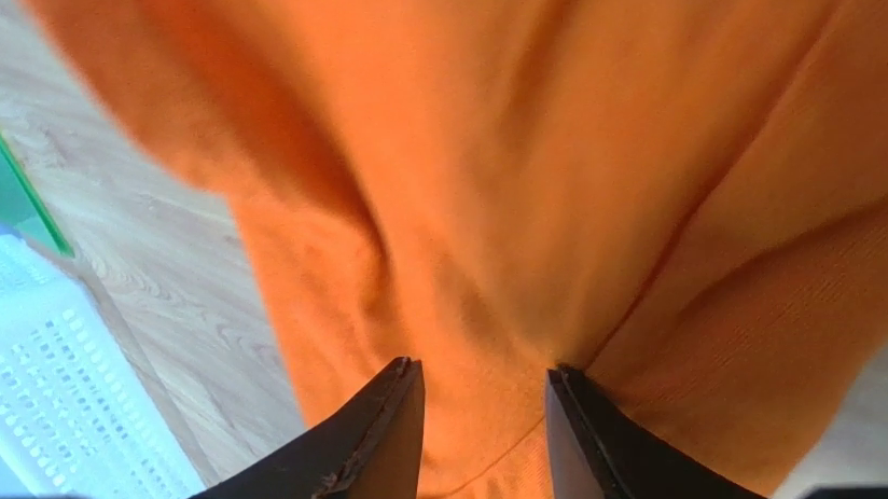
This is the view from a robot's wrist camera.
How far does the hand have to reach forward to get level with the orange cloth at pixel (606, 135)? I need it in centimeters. The orange cloth at pixel (606, 135) is 1.3 centimeters ahead.
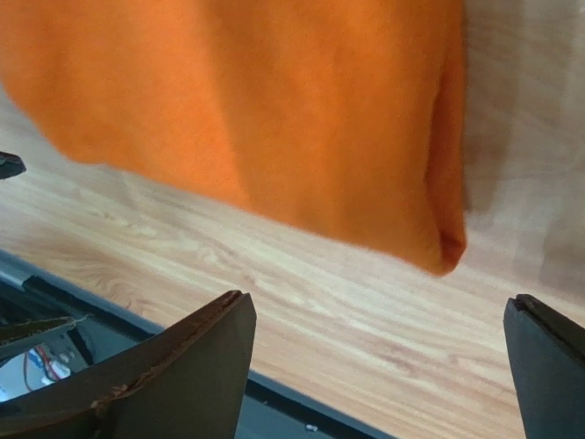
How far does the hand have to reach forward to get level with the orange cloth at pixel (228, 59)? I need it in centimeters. The orange cloth at pixel (228, 59) is 3.4 centimeters ahead.
